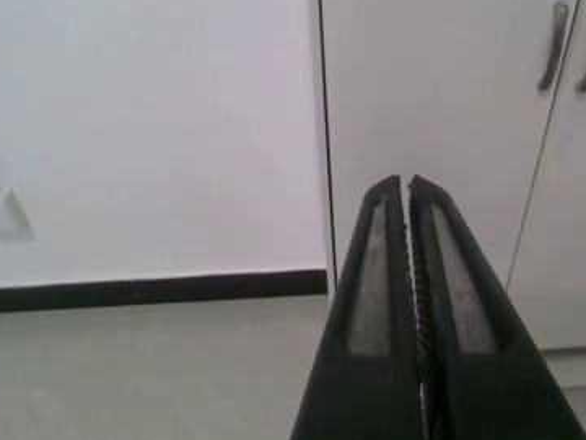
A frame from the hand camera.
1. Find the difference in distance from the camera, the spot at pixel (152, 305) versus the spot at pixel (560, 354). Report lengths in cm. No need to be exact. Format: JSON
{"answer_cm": 19}
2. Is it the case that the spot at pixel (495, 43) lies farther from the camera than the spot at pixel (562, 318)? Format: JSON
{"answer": false}
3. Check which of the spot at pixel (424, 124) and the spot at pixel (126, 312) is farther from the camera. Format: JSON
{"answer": "spot at pixel (126, 312)"}
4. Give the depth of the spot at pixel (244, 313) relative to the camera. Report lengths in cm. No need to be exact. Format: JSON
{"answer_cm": 103}
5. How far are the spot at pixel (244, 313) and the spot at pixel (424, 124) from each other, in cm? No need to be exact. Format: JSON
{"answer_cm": 62}
